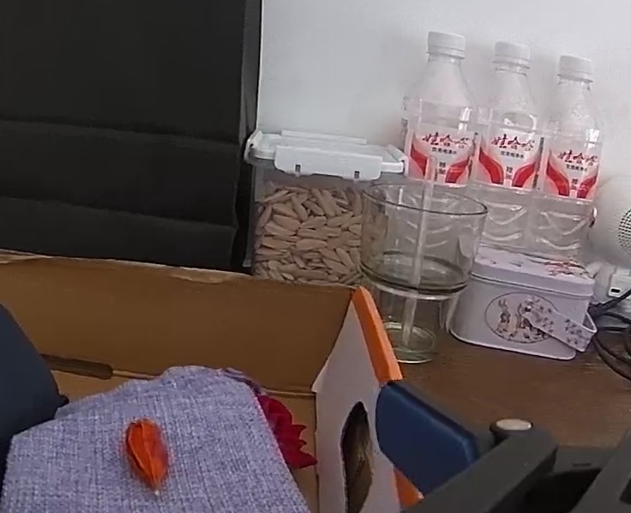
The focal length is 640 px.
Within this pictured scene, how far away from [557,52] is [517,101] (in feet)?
0.258

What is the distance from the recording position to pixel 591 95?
1.807 feet

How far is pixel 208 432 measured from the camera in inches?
8.89

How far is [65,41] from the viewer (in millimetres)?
440

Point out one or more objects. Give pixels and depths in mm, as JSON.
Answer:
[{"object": "black paper bag", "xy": [101, 68], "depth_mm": 444}]

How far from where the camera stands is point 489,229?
0.532m

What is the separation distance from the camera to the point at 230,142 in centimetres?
45.1

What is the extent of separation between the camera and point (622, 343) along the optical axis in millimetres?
497

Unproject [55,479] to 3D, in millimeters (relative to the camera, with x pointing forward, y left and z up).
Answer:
(187, 82, -74)

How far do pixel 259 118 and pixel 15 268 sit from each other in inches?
11.39

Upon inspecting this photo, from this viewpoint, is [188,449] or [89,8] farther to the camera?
[89,8]

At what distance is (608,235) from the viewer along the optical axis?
20.96 inches

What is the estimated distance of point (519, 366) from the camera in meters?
0.445

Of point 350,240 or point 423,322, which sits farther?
point 350,240

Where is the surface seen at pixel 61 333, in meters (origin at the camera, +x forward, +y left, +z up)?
(0.348, 0.146, -0.046)

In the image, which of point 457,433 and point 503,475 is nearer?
point 503,475

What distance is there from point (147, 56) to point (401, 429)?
0.388m

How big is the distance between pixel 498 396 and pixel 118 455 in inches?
10.66
